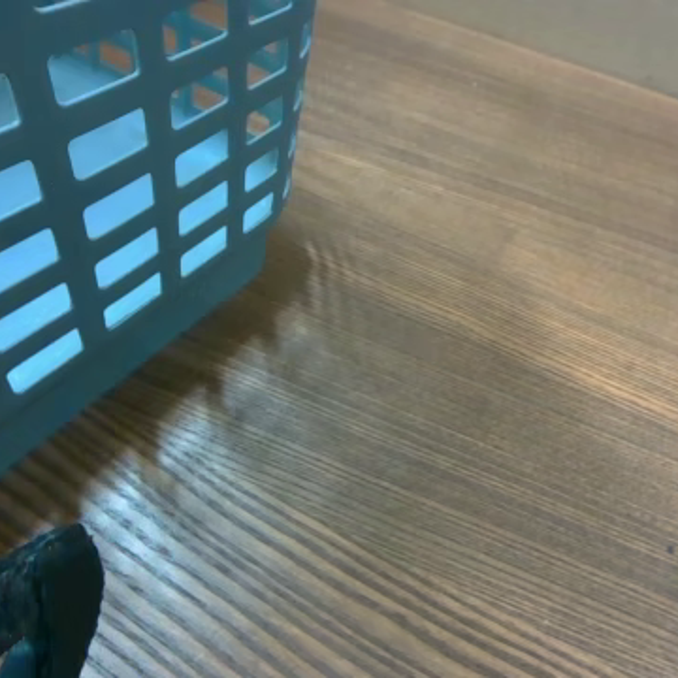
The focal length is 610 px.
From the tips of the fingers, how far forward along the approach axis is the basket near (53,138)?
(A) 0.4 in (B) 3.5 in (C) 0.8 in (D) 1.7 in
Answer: (B) 3.5 in
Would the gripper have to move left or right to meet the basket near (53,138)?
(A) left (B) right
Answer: (A) left
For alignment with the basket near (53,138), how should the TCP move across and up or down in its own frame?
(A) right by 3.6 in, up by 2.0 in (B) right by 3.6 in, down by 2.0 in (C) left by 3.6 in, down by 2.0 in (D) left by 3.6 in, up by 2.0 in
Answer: (D) left by 3.6 in, up by 2.0 in
